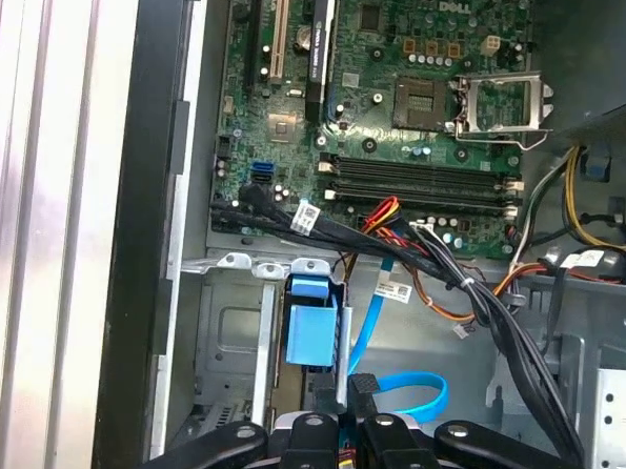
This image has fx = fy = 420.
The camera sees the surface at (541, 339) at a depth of 0.275 metres.
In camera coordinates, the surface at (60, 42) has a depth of 0.345 metres.
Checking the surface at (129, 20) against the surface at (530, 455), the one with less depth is the surface at (530, 455).
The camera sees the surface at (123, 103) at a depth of 0.346 metres.
